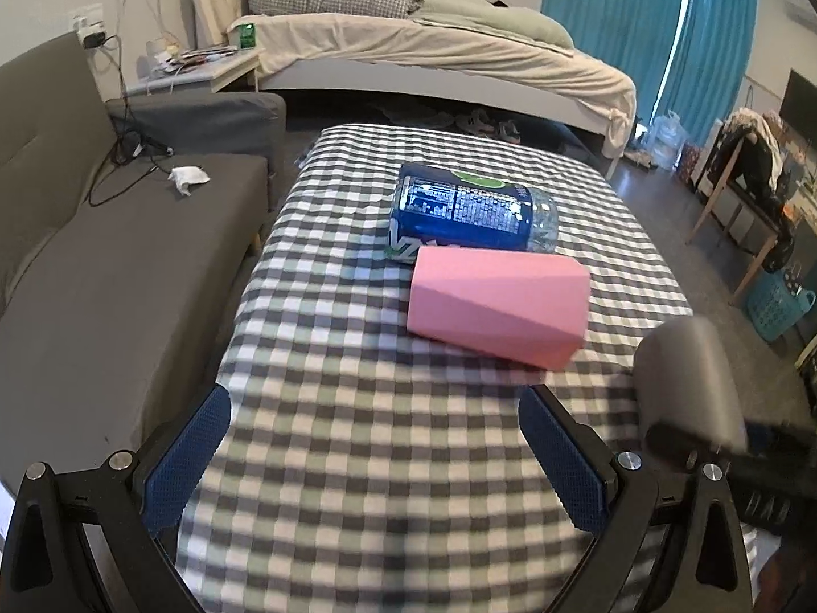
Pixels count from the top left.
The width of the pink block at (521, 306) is 2.2 inches.
